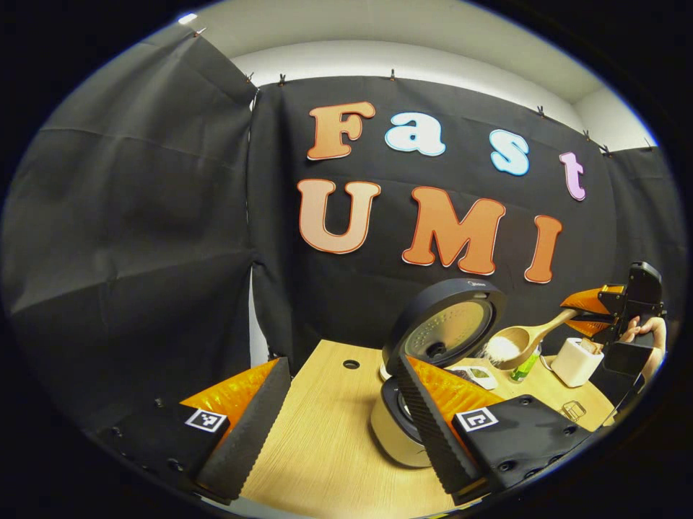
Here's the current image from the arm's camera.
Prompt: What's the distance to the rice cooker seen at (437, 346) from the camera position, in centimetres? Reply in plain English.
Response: Measured from the camera, the rice cooker seen at (437, 346) is 41.0 centimetres away.

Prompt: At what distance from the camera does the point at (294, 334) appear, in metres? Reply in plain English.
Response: The distance from the camera to the point at (294, 334) is 1.139 metres.

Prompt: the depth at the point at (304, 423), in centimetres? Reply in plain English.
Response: The distance between the lens and the point at (304, 423) is 40.4 centimetres.

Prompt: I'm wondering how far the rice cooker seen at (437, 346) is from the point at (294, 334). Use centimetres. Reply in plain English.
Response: The vector from the point at (294, 334) to the rice cooker seen at (437, 346) has a length of 89.7 centimetres.

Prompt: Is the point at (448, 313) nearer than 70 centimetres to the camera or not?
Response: Yes.

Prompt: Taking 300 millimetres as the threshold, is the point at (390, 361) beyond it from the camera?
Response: Yes.

